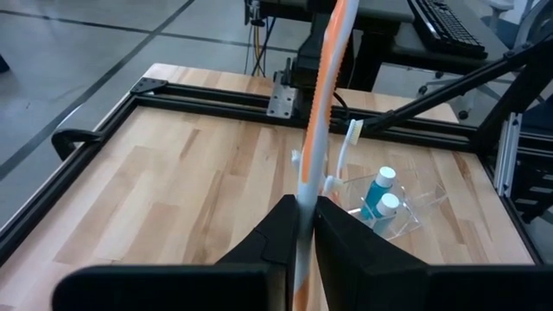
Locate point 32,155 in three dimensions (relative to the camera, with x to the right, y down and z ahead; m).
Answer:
(-1.383, -0.017, 1.552)

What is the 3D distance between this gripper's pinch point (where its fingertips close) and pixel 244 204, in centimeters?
34.3

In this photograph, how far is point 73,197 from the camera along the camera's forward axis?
424mm

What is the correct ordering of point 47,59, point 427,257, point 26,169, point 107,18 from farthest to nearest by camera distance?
1. point 107,18
2. point 47,59
3. point 26,169
4. point 427,257

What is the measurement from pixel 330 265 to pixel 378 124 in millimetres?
512

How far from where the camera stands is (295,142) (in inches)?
21.69

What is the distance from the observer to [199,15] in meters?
3.117

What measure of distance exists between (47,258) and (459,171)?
67.6 cm

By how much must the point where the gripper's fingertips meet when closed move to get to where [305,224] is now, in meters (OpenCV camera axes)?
(-0.001, 0.004, -0.014)

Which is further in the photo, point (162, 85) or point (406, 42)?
point (406, 42)

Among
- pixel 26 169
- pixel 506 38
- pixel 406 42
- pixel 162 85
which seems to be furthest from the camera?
pixel 506 38

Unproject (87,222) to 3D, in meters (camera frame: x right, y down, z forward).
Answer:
(-0.275, 0.092, 0.398)

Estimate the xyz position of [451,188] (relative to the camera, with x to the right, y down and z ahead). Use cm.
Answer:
(31.0, 5.5, 50.0)

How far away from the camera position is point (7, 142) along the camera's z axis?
1597 mm

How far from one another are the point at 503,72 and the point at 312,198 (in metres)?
0.523

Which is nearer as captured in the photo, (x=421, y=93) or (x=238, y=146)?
(x=238, y=146)

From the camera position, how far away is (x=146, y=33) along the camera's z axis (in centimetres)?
271.3

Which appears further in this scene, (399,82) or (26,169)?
(399,82)

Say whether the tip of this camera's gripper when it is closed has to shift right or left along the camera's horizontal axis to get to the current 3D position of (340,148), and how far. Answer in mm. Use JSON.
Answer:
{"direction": "right", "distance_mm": 109}

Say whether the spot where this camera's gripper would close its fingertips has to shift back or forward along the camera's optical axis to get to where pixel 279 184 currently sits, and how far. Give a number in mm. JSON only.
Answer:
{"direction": "forward", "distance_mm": 365}

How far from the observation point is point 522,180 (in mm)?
586

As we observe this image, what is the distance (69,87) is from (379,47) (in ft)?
7.184

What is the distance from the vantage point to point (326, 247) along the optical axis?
8.4 cm

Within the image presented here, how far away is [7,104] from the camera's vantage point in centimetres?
182.9

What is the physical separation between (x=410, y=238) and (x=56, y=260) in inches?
19.35

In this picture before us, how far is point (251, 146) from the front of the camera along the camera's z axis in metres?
0.533

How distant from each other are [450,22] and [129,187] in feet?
3.153
